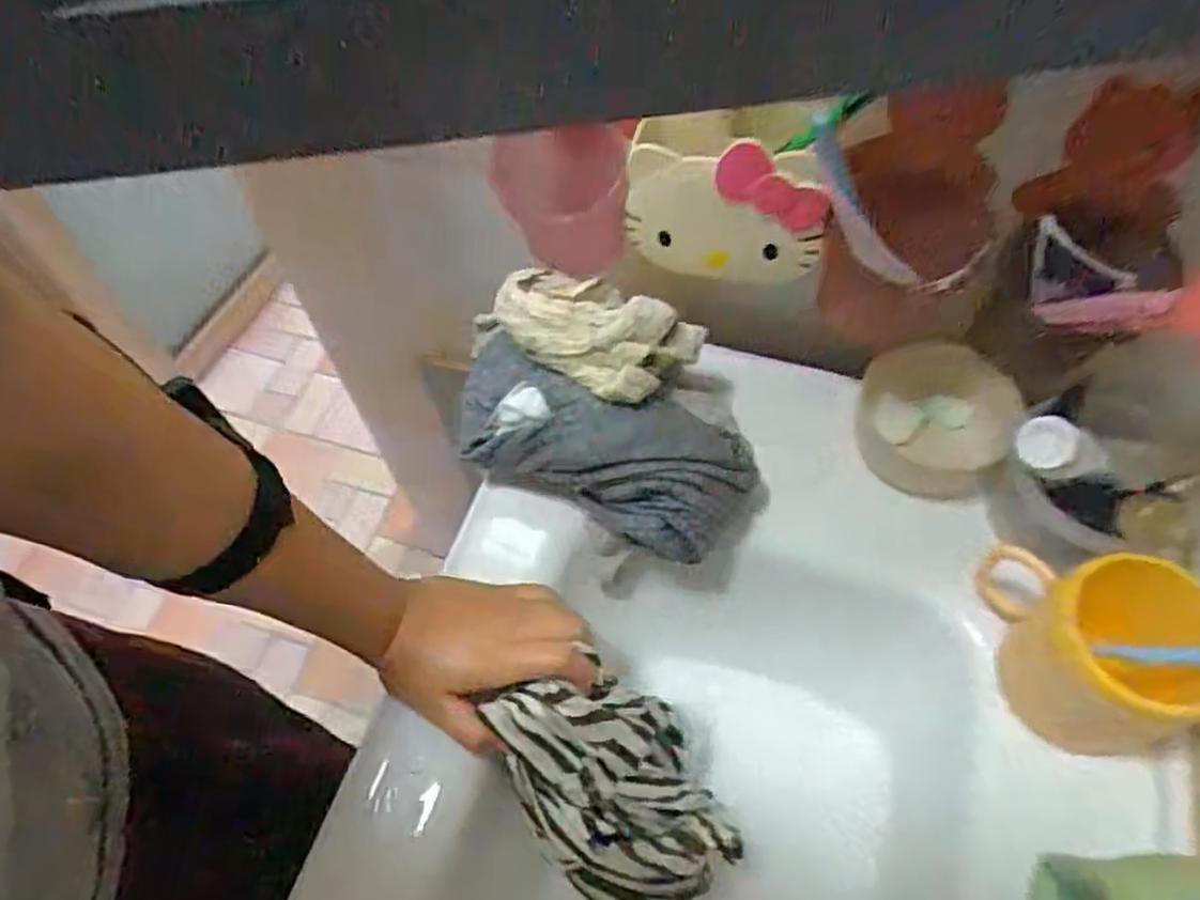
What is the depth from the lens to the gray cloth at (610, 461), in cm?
51.6
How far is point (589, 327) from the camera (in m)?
0.481
